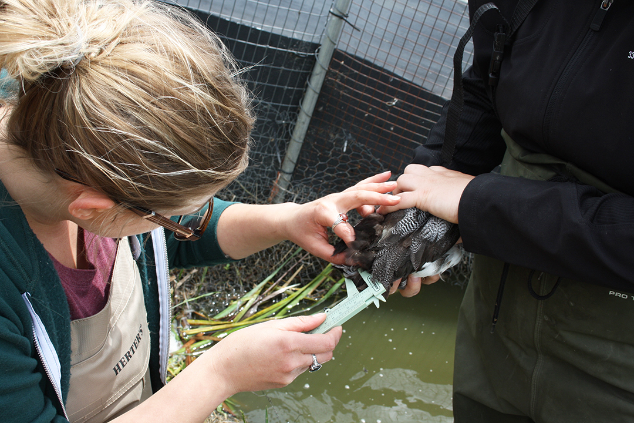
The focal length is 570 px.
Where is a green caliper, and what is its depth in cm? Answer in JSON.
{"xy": [351, 303], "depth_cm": 68.3}
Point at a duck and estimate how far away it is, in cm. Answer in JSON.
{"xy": [400, 247], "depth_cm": 69.3}
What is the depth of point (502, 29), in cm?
63.1
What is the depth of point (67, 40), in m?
0.504
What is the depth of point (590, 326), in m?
0.610
